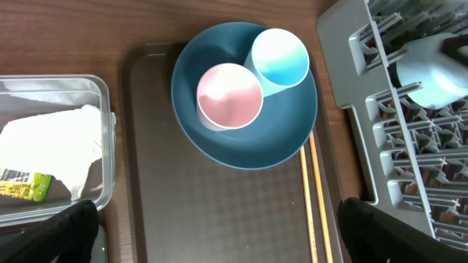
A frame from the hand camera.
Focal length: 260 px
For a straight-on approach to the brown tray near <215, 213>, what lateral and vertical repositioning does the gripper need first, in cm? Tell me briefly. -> Shift it 0cm to the left and 19cm down.
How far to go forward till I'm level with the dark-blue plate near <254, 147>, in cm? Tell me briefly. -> About 24cm.
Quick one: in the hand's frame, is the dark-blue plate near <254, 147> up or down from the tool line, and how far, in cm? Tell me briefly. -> It's 12cm down in the gripper's frame.
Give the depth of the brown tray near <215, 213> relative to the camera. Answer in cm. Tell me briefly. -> The camera is 34cm from the brown tray near <215, 213>.
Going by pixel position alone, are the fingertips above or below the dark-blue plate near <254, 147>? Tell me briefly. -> In the shot, the fingertips are below the dark-blue plate near <254, 147>.
